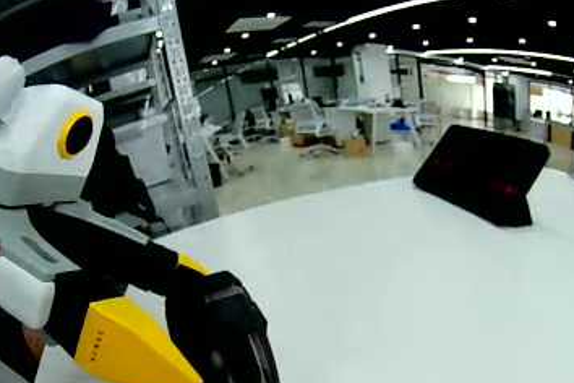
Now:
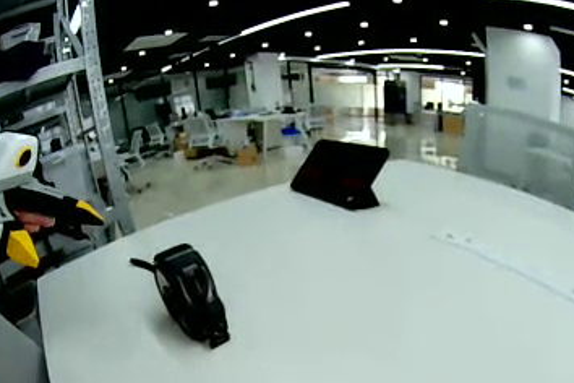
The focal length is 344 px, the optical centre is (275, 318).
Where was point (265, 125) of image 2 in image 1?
[374, 118]
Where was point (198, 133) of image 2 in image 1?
[305, 120]
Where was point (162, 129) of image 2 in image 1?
[269, 113]
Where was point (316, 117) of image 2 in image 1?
[426, 114]
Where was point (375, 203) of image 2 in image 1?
[527, 220]
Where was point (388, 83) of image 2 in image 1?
[497, 86]
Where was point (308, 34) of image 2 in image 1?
[416, 27]
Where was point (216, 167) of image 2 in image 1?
[322, 156]
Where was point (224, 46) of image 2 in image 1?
[330, 33]
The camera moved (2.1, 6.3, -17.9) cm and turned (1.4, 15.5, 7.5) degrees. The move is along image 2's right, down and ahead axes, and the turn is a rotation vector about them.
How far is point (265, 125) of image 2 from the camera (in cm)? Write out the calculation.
Same point in image 1: (374, 118)
Lens distortion: too large to triangulate
Estimated depth ≈ 408.6 cm
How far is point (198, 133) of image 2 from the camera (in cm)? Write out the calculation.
Same point in image 1: (305, 120)
Lens distortion: too large to triangulate
Estimated depth ≈ 436.1 cm
